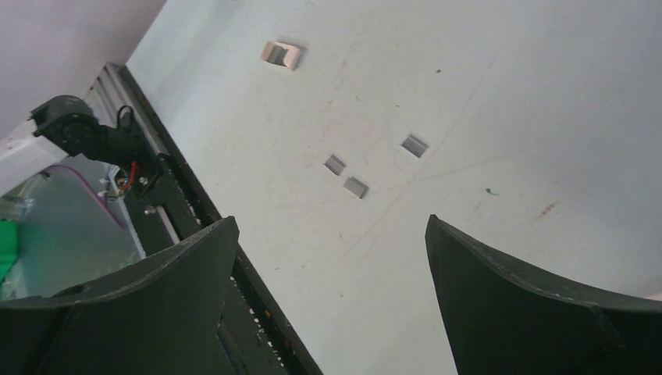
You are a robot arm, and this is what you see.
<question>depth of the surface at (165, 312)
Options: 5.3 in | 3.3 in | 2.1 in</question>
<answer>3.3 in</answer>
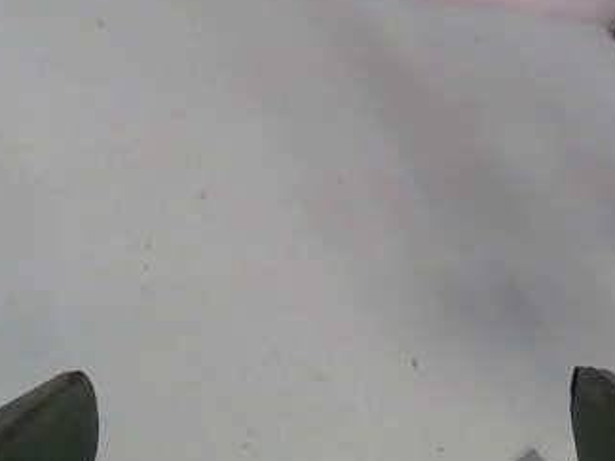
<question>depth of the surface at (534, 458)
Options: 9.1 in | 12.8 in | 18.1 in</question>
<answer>18.1 in</answer>
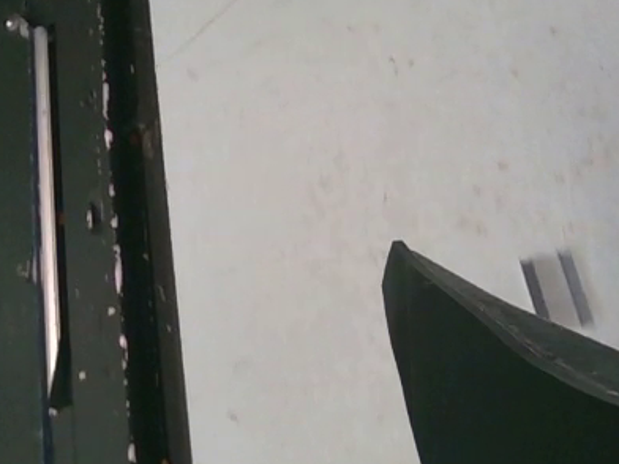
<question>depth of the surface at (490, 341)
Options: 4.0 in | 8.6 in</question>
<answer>4.0 in</answer>
